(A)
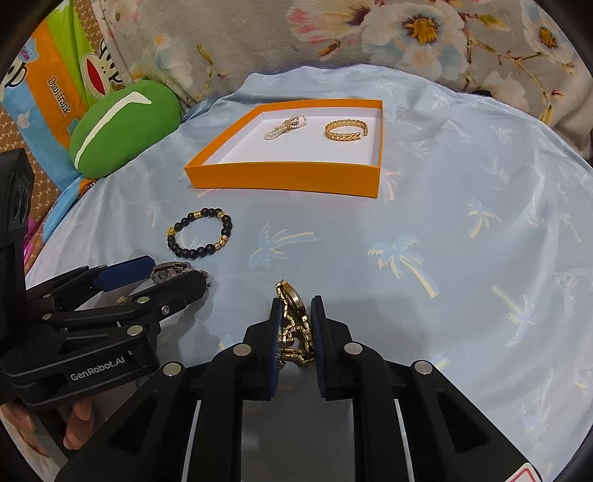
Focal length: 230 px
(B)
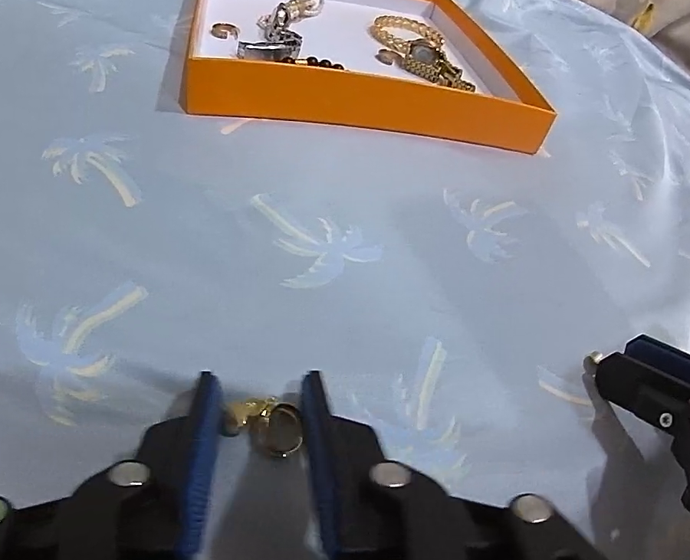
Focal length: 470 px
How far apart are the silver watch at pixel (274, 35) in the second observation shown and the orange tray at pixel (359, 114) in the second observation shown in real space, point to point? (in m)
about 0.099 m

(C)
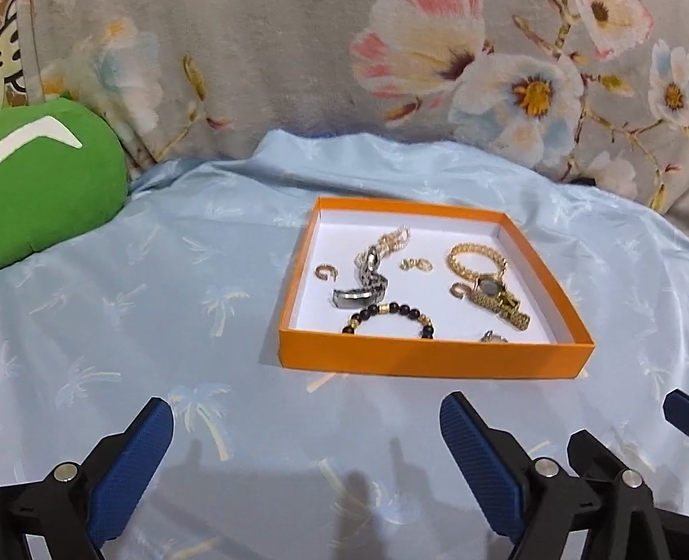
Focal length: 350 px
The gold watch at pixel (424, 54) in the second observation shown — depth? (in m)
about 0.296 m

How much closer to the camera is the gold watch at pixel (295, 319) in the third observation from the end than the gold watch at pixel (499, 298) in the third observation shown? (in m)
0.133 m

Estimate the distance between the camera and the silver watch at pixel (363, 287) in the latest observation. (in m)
about 0.277 m

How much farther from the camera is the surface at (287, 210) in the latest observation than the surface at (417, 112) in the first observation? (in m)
0.119 m

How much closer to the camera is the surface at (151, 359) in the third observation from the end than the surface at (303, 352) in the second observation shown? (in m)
0.068 m

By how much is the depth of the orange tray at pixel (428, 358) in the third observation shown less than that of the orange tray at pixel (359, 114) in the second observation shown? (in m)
0.036 m

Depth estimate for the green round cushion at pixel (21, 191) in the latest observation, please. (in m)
about 0.285 m

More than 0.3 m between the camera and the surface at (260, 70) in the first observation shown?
yes

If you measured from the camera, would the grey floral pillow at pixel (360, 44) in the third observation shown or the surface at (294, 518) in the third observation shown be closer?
the surface at (294, 518) in the third observation shown

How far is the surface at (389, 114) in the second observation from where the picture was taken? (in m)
about 0.229 m

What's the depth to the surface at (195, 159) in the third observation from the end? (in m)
about 0.238 m

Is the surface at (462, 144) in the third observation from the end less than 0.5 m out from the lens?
yes

